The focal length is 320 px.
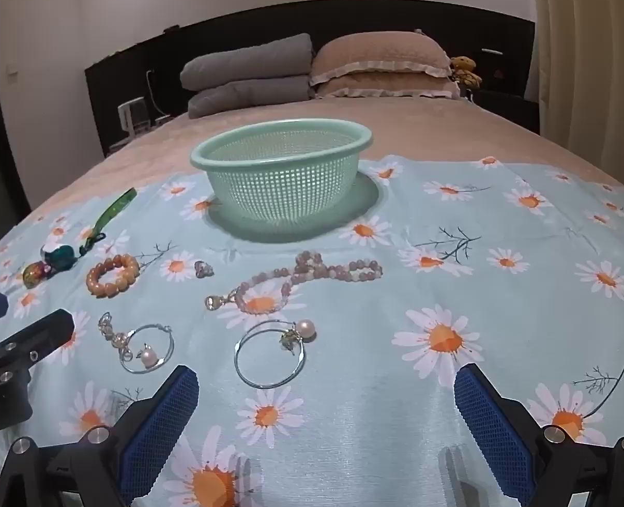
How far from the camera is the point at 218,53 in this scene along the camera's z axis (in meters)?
1.30

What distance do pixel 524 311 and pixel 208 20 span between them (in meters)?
2.09

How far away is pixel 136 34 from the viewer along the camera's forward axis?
1.54m

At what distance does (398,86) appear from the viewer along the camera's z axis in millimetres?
1295

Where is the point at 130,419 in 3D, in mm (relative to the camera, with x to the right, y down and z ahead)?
(-52, 45, 70)

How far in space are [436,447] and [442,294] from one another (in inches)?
4.70

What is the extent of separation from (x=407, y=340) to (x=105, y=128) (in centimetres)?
254.3

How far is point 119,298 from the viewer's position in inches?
9.94

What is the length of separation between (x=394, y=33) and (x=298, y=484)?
1705 millimetres

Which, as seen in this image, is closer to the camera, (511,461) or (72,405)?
(511,461)

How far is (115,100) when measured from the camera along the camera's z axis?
176.6 cm

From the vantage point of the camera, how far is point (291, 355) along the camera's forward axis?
188mm

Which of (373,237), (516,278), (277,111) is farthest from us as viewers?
(277,111)

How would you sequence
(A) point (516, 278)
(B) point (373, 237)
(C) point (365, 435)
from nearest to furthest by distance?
1. (C) point (365, 435)
2. (A) point (516, 278)
3. (B) point (373, 237)

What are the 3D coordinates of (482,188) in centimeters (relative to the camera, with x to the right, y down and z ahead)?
(21.5, -8.7, 36.0)

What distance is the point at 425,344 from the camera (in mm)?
182

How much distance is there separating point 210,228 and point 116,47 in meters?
2.30

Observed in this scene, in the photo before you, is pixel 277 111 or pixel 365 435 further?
pixel 277 111

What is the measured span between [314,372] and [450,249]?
0.571 ft

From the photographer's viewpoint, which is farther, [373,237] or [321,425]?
[373,237]

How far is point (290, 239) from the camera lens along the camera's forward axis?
1.012 ft

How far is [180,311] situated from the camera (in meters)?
0.23

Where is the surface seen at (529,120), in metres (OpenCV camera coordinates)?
(1.162, -0.753, 1.321)
